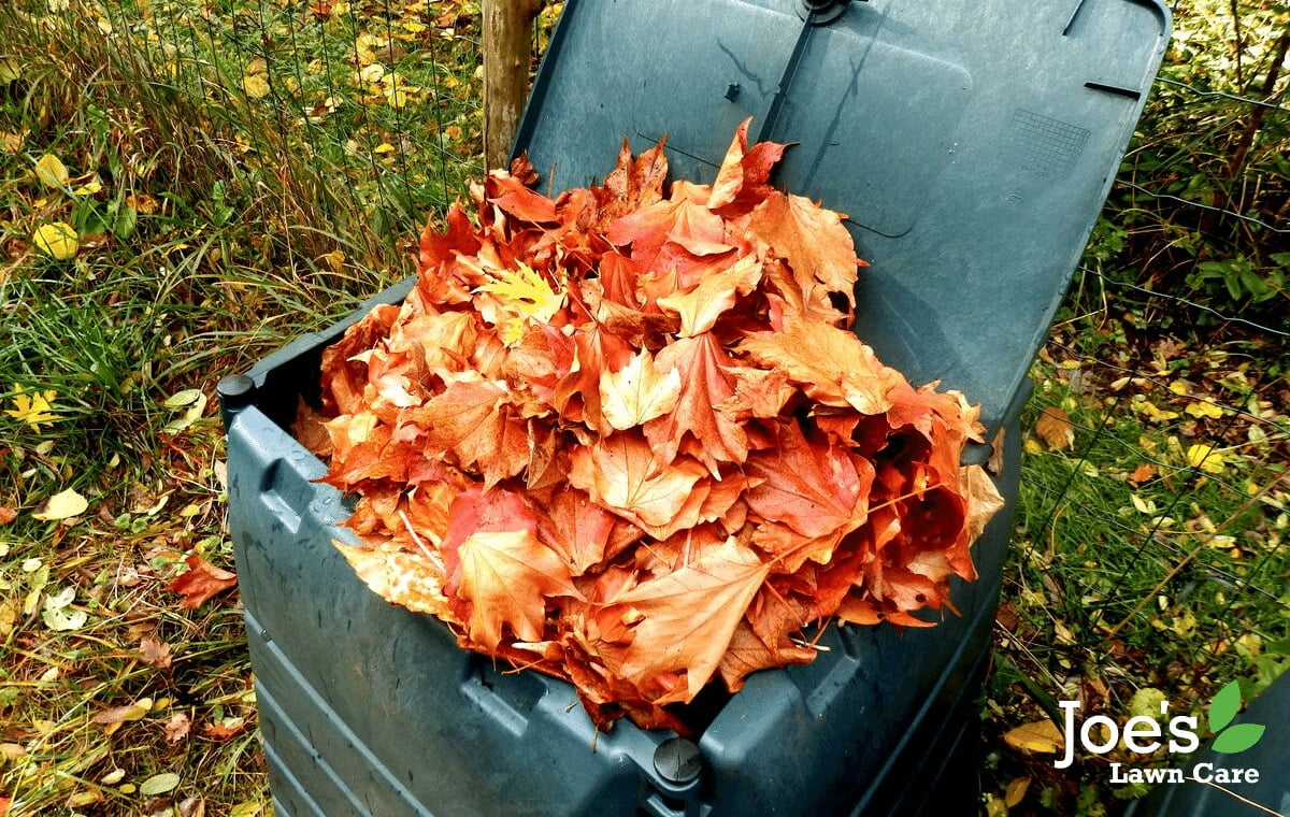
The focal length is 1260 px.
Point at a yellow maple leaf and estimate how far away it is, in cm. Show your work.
Position in the image: (525, 294)
Edges: (492, 278), (559, 309)
Span in the image = sqrt((559 - 492)^2 + (309 - 278)^2) = 74 px
Real span ≈ 7.8 cm
Depth = focal length * real span / span in the image = 1260 * 7.8 / 74 = 132.8 cm
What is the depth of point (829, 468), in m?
1.173
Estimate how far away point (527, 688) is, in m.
1.154
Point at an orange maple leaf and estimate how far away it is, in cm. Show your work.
Position in the image: (688, 621)
Edges: (636, 684), (746, 546)
Span in the image = sqrt((746 - 636)^2 + (684 - 546)^2) = 176 px
Real span ≈ 15.5 cm
Depth = focal length * real span / span in the image = 1260 * 15.5 / 176 = 111.0 cm
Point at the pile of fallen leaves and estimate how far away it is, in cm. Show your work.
Position in the image: (646, 438)
Edges: (327, 381), (998, 500)
Span in the image = sqrt((998 - 327)^2 + (500 - 381)^2) = 681 px
Real span ≈ 65.0 cm
Depth = focal length * real span / span in the image = 1260 * 65.0 / 681 = 120.3 cm
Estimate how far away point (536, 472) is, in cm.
119.6
